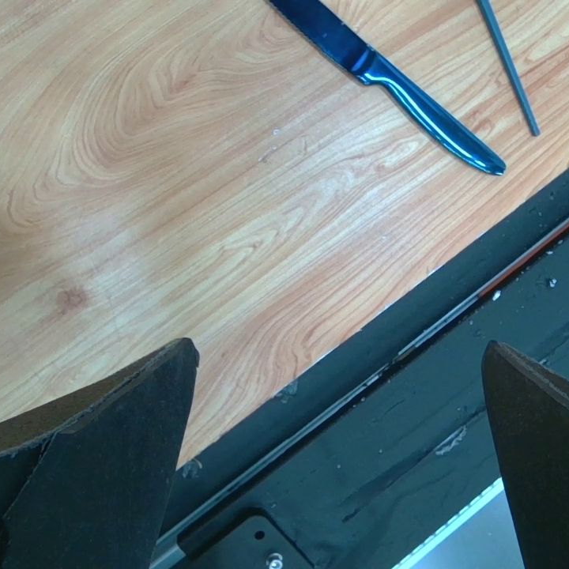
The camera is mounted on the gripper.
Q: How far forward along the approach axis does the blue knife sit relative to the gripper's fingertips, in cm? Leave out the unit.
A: 20.4
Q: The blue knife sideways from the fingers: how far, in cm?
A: right: 0.4
